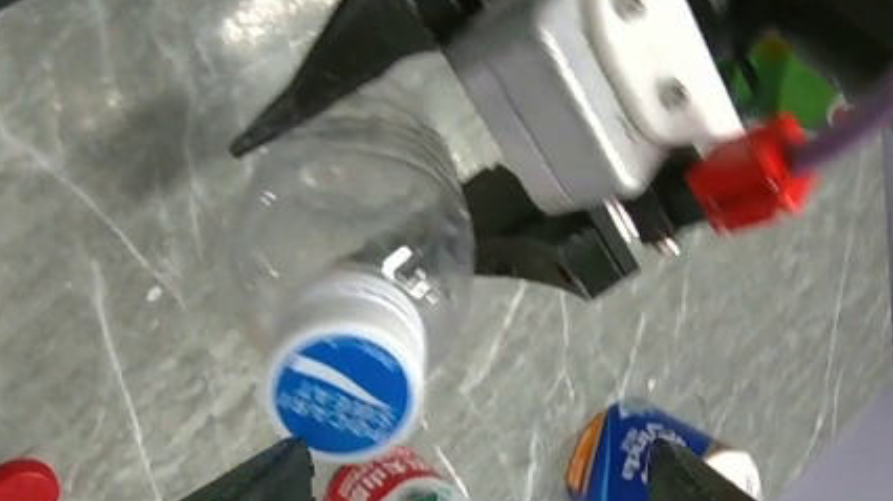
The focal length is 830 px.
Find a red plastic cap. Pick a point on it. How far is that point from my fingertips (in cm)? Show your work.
Where the fingertips would meet: at (476, 460), depth ≈ 14.9 cm
Red plastic cap: at (745, 185), depth ≈ 15.9 cm
Forward = object depth - fingertip depth = 15.9 - 14.9 = 1.0 cm
Right of the fingertips ≈ 5.2 cm
Down from the fingertips ≈ -5.2 cm
Straight-line distance = √(forward² + right² + down²) = √(1.0² + 5.2² + (-5.2)²) = 7.4 cm
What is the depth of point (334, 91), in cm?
24.4
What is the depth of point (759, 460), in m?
0.823
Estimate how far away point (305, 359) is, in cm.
14.4
